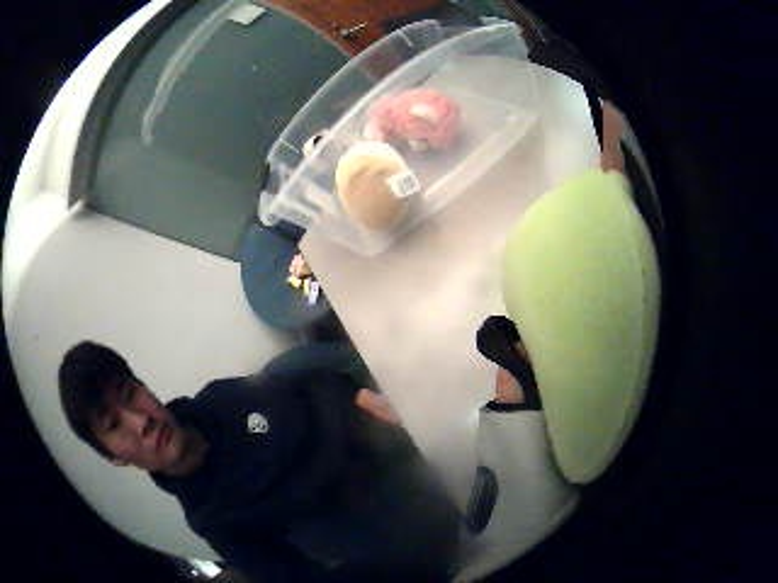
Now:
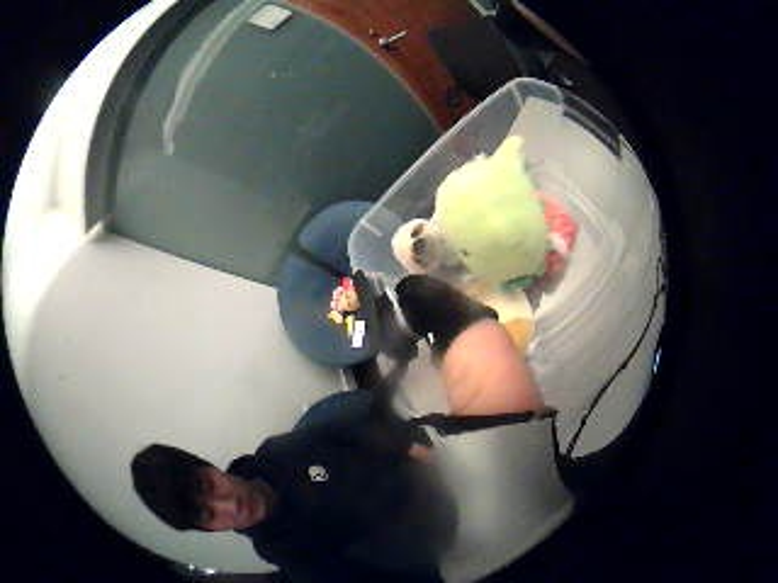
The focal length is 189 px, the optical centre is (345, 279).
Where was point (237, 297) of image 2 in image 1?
[203, 271]
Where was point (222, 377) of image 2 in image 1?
[184, 343]
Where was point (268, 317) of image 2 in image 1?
[232, 289]
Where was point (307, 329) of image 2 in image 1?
[267, 295]
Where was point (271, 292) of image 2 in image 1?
[235, 267]
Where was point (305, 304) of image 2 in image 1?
[266, 273]
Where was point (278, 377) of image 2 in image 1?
[240, 346]
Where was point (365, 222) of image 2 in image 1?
[284, 140]
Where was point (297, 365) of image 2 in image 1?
[261, 336]
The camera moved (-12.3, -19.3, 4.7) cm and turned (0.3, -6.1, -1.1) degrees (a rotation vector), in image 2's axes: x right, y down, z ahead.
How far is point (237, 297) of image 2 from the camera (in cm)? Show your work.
Match in image 1: (203, 271)
Lens distortion: too large to triangulate
Depth by eye ≈ 118.0 cm
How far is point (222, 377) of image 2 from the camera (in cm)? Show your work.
Match in image 1: (184, 343)
Lens distortion: too large to triangulate
Depth by eye ≈ 80.2 cm
